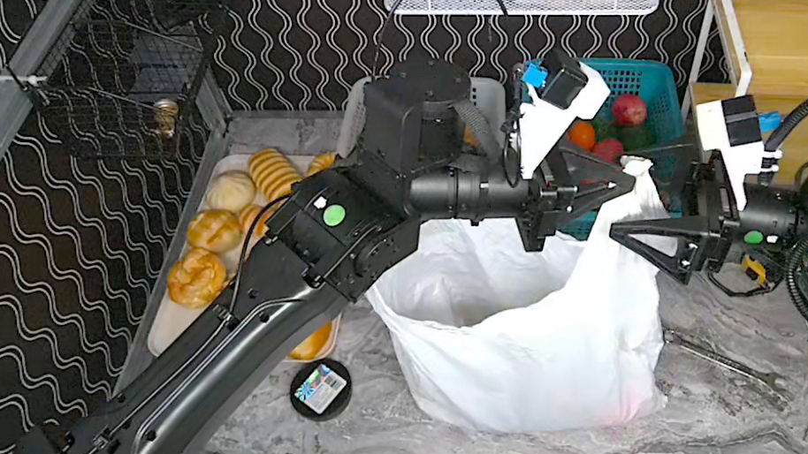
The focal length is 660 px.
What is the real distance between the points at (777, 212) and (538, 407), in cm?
38.8
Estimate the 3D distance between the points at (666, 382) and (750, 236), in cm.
41.0
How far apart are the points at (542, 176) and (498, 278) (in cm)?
36.9
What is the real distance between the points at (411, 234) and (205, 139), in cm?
92.9
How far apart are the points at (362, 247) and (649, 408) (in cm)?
52.9
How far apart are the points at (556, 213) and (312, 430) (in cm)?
55.9
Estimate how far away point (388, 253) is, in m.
0.458
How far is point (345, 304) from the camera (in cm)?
46.0
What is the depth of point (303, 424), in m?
0.873
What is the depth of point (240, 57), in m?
1.170
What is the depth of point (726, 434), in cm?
87.0
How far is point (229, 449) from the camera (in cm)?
85.7
